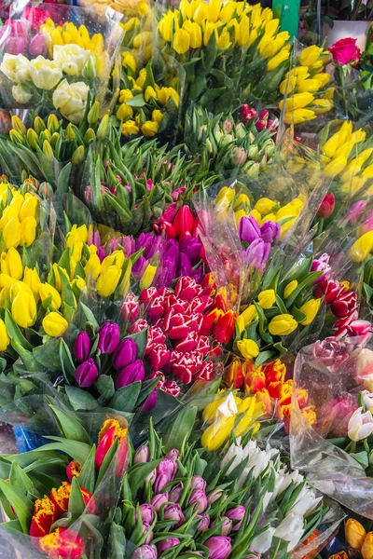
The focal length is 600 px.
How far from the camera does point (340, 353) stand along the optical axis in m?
0.92

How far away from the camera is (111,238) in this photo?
111 cm

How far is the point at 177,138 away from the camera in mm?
1559

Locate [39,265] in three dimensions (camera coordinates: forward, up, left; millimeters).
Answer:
(941, 23, 230)

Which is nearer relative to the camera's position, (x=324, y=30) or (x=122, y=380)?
(x=122, y=380)

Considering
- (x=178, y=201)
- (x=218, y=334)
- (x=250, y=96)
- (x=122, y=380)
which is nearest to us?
(x=122, y=380)

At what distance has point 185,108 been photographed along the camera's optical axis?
1.59 meters

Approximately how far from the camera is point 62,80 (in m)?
1.32

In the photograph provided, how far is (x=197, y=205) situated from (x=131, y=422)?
46 centimetres

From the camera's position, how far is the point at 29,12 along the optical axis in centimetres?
144

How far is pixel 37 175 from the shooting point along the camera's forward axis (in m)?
1.24

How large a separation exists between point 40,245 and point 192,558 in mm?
523

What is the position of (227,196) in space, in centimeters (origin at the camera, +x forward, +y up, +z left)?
(115, 16, -8)

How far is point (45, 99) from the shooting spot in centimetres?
132

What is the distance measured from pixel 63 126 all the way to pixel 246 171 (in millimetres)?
424

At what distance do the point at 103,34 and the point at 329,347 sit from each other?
3.17 ft

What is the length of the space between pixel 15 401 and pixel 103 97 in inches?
33.4

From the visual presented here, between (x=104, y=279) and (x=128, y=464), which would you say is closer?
(x=128, y=464)

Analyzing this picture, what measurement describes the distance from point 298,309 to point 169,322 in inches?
9.3

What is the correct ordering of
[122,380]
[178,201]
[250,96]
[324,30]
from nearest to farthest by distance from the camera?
[122,380] → [178,201] → [250,96] → [324,30]

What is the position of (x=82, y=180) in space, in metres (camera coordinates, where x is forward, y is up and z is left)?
(1.22, 0.20, 0.21)

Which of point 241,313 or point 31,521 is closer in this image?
point 31,521

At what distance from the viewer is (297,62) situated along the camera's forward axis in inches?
61.5
